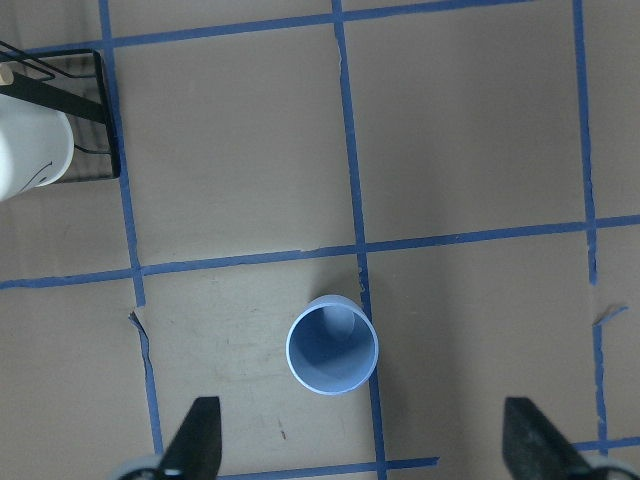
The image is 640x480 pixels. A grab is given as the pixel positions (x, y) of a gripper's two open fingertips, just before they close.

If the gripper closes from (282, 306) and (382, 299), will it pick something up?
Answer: No

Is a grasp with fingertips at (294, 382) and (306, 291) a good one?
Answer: Yes

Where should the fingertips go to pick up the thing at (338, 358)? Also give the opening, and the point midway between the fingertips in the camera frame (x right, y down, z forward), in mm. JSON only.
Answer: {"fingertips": [[282, 343], [382, 343]], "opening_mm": 90, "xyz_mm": [7, 94, 416]}

